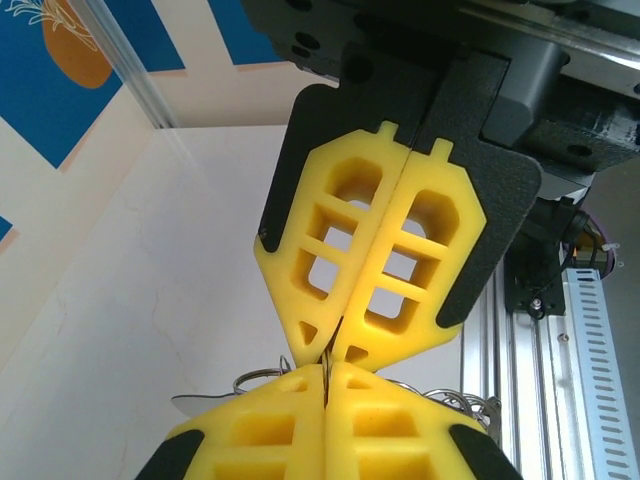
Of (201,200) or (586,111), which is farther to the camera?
(201,200)

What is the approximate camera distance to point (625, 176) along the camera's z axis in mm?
602

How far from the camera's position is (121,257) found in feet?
2.36

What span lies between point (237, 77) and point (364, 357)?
2.698 ft

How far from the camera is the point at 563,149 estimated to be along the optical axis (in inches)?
4.04

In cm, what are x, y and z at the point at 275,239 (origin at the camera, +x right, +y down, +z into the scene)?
(-1.0, 0.0, 9.0)

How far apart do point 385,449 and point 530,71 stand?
70mm

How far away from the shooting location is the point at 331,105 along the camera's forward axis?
3.20 inches

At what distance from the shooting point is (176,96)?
0.89 m

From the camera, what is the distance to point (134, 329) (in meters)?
0.62

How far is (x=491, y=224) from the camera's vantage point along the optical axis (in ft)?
0.26

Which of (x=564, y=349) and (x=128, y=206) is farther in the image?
(x=128, y=206)

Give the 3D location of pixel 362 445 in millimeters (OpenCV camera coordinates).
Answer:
(6, 32, 61)

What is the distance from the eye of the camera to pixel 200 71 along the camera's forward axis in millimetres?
815

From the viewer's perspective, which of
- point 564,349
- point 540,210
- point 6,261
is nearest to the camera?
point 540,210

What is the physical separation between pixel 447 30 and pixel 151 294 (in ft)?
2.21

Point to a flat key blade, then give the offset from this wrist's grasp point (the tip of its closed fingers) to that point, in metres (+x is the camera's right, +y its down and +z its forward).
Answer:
(200, 403), offset (-0.166, 0.189, 0.441)

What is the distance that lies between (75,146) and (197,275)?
355mm
